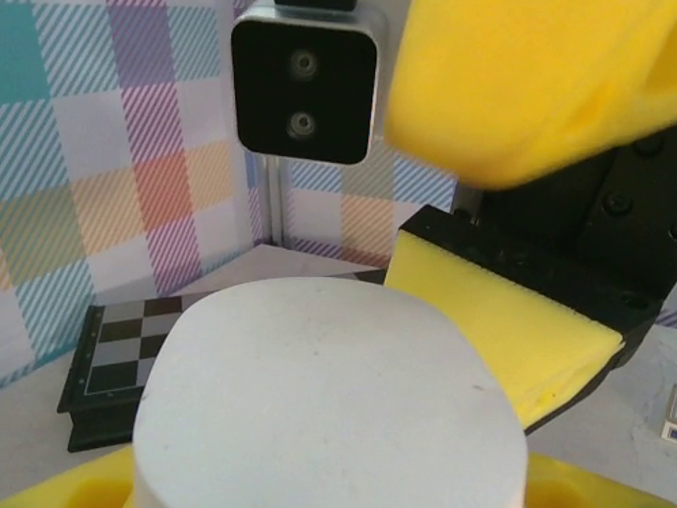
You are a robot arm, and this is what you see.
> What's the difference between how far the spot at pixel x=131, y=363 is and how far the spot at pixel x=574, y=167 is from the camera, in mm?
335
> Compared to the white oval charging case near x=329, y=446, how much farther from the lens is the spot at pixel x=127, y=171, in mm?
575
> 1000 mm — is the spot at pixel x=44, y=127 closer than that to the camera?
Yes
> In this picture, how far from the camera is the spot at pixel x=22, y=200, in mm?
521
> Depth to the spot at pixel x=456, y=318, please. (in mm)
116
> How far away from the viewer does the spot at pixel x=82, y=451 sit, in mm?
421
